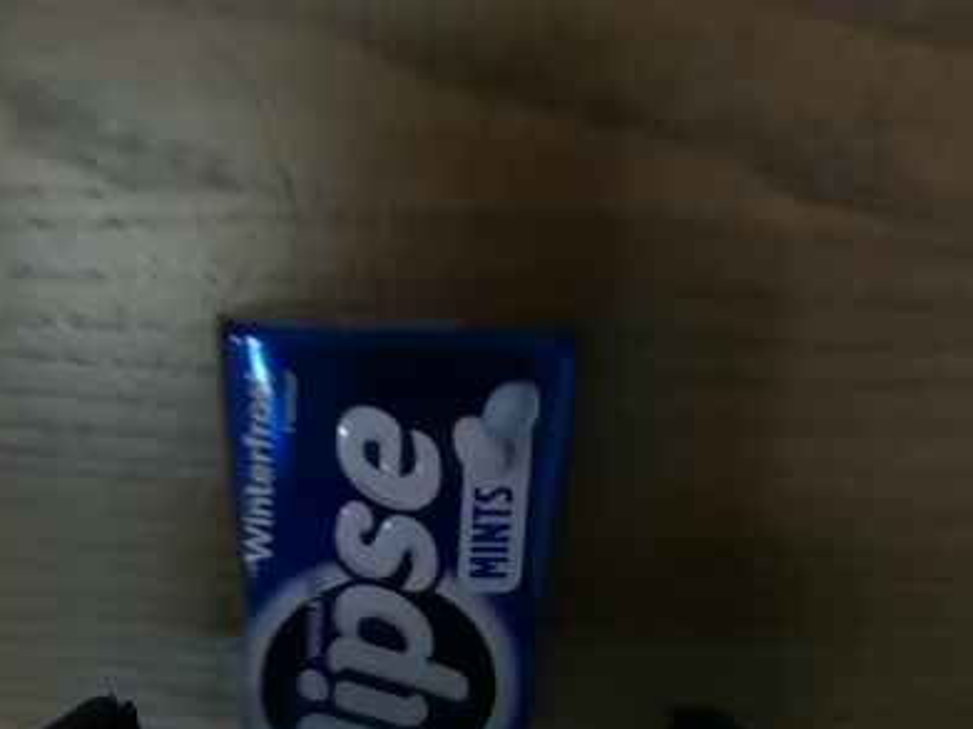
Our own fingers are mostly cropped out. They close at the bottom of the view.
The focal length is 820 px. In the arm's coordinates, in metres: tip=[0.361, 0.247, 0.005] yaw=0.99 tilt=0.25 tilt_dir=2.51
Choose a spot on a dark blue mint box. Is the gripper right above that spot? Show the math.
Dark blue mint box: pixel (396, 424)
Where the gripper would land: (413, 705)
Gap right in the image ≈ -0.003 m
Gap up in the image ≈ 0.037 m
Image right, in the arm's axes = (cos(yaw), sin(yaw)) = (cos(0.99), sin(0.99)) = (0.549, 0.836)
Image up, in the arm's axes = (-sin(yaw), cos(yaw)) = (-0.836, 0.549)
Move = gap right × image right + gap up × image up = -0.003 × (0.549, 0.836) + 0.037 × (-0.836, 0.549) = (-0.033, 0.018) m
New position = tip + move = (0.361, 0.247) + (-0.033, 0.018) = (0.328, 0.265) m
Distance to move = √((-0.033)² + 0.018²) = 0.038 m
Lined up (within 0.02 m)? 0.038 ≥ 0.02, so no
